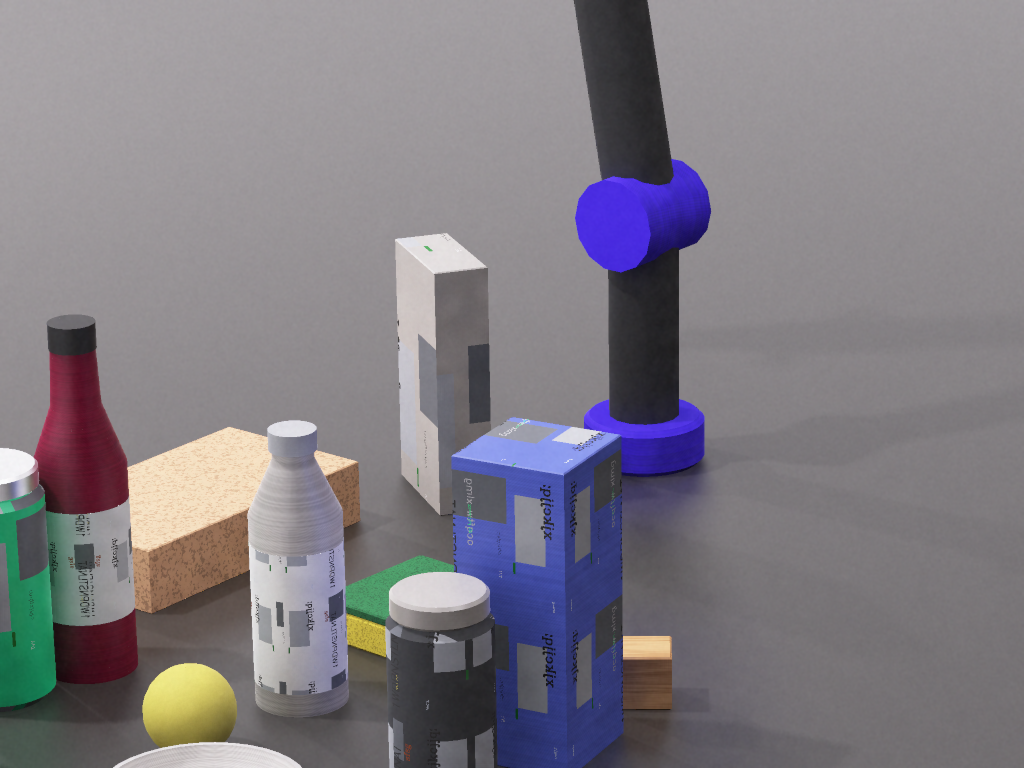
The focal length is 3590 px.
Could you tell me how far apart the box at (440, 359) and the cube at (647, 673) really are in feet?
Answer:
About 1.2 feet.
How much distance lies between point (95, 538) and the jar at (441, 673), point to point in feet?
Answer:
About 1.0 feet.
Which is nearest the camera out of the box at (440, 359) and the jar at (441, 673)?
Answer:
The jar.
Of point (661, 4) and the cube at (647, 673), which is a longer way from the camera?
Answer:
Point (661, 4).
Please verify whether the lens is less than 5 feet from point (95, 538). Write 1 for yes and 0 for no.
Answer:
0
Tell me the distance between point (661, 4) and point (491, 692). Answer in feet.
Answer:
About 6.8 feet.
